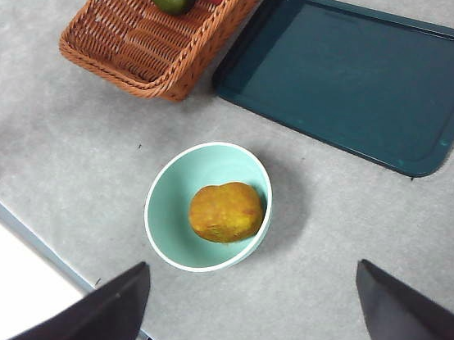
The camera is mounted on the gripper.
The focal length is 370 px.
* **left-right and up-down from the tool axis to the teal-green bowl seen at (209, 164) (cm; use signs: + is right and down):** -4.4, 4.1
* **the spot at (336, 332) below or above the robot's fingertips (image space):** below
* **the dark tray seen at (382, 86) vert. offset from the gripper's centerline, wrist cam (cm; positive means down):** -2.8
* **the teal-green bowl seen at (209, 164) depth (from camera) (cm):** 36.5
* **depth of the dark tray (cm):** 37.9
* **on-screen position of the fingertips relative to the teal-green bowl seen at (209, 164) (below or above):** below
